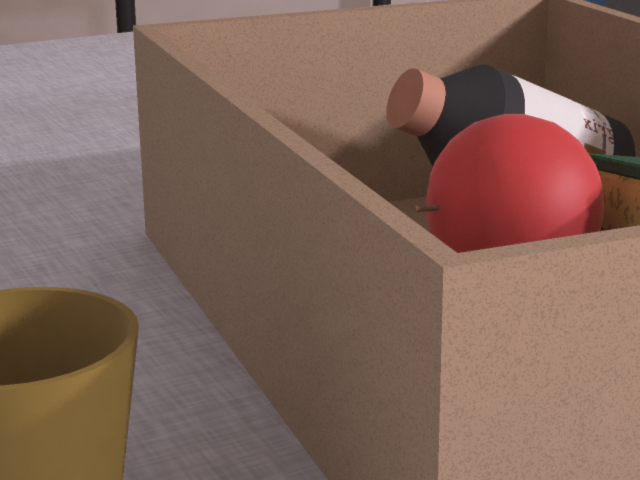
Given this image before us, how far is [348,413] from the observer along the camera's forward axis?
451 millimetres

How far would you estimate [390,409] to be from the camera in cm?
41.2

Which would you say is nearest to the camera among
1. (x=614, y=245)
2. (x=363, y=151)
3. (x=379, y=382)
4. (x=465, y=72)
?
(x=614, y=245)

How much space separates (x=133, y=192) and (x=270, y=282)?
0.31 m

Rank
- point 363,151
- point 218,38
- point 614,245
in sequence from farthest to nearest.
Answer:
1. point 363,151
2. point 218,38
3. point 614,245

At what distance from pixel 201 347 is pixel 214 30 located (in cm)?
19.6

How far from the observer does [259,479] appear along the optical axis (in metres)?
0.48

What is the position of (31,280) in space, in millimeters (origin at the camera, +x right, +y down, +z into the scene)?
(-151, 21, 671)

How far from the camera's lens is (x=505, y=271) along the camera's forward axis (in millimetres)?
368

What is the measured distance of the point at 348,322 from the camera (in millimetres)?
438

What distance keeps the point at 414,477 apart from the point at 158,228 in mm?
332

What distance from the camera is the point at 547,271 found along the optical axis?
0.37 m

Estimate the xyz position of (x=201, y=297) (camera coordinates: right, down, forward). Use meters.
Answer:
(-0.058, 0.028, 0.630)

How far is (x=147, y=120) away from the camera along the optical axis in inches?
27.18

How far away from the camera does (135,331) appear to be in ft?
1.39

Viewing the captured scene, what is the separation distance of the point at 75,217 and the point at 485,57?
26.2cm

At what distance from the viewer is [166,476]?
486mm

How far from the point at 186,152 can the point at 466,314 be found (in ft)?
0.92

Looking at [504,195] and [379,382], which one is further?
[504,195]

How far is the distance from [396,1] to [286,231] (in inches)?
107.25

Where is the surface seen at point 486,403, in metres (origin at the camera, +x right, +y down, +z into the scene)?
(0.049, 0.048, 0.381)

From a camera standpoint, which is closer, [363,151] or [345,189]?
[345,189]

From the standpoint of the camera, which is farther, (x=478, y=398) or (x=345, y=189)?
(x=345, y=189)
